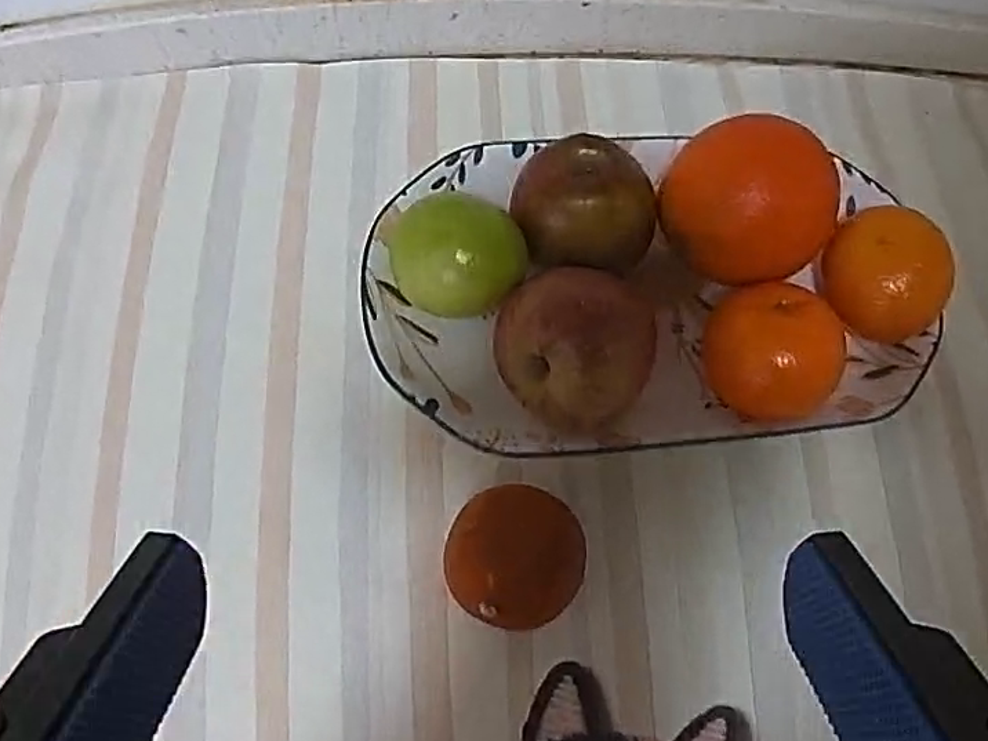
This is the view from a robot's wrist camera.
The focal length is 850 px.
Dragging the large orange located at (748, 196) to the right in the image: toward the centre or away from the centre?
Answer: Away from the centre
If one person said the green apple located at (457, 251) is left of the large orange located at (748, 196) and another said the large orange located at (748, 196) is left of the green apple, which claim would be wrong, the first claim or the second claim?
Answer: The second claim
